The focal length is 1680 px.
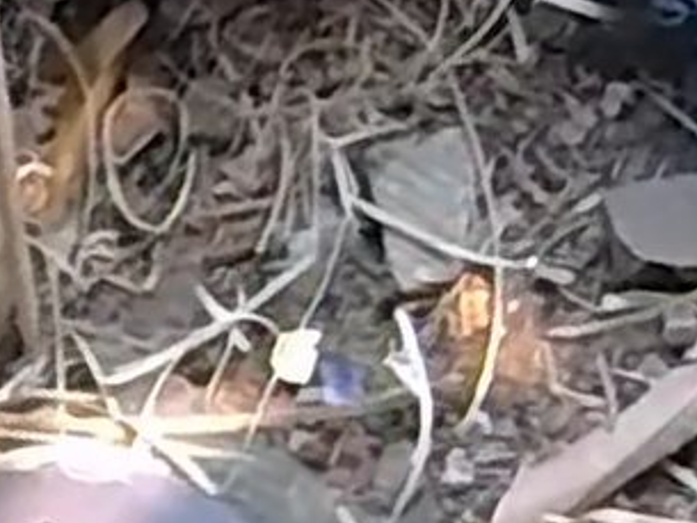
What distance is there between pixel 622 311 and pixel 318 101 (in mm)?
153

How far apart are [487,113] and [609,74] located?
5.2cm

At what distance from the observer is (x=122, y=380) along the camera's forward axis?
62.6 cm

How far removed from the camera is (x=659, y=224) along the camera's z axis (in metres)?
0.607

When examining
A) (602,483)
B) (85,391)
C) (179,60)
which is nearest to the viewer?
(602,483)

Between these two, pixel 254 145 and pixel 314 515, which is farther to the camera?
pixel 254 145

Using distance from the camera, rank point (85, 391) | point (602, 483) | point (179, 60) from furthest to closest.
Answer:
point (179, 60) > point (85, 391) > point (602, 483)

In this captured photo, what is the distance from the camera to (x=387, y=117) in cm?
65.8

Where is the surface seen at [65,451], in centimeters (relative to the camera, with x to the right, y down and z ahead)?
(-9.7, 6.5, 58.8)

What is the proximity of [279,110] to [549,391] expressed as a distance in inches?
6.49

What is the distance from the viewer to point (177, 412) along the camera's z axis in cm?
60.8

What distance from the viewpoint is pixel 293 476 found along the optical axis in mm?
591

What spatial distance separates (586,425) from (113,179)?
0.713 feet

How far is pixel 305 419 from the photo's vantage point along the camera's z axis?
60.1cm

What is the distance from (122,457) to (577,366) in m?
0.163

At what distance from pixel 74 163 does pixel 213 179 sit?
56mm

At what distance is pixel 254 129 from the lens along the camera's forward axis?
67.2 cm

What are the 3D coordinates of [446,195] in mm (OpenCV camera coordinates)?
(37, -25, 638)

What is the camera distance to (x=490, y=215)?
0.636m

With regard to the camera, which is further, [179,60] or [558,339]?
[179,60]

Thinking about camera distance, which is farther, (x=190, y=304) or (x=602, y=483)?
(x=190, y=304)

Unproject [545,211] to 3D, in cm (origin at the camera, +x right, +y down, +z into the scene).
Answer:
(7.5, -1.9, 63.6)

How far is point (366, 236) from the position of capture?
63.8cm
